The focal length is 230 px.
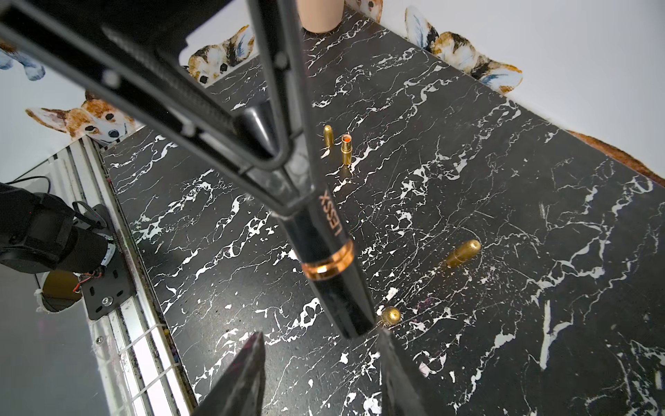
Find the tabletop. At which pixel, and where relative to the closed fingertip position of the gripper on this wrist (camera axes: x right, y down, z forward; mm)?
[504,180], offset (300, -97, 288)

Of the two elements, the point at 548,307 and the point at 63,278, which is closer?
the point at 548,307

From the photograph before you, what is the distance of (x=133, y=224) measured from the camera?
1.410ft

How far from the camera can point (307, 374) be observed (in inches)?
11.99

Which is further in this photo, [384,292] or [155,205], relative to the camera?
[155,205]

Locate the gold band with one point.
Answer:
[327, 261]

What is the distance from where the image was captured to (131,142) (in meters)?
0.52

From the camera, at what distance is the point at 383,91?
494mm

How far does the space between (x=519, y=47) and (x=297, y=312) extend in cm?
57.3

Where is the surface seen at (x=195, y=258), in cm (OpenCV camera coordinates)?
(-21.1, 7.4, 38.9)

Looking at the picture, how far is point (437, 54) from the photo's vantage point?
541mm

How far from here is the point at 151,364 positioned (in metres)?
0.33

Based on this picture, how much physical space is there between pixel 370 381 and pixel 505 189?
34.2 centimetres

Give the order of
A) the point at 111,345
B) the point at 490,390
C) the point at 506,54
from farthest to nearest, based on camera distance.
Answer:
the point at 506,54, the point at 111,345, the point at 490,390

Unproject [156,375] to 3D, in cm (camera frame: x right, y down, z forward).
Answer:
(-23.2, 21.6, 32.5)

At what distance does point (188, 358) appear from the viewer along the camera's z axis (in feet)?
1.08

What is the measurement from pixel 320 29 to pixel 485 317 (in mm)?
663

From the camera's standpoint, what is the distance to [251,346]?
0.263 feet

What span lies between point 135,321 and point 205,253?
0.445 ft

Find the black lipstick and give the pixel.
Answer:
(323,237)
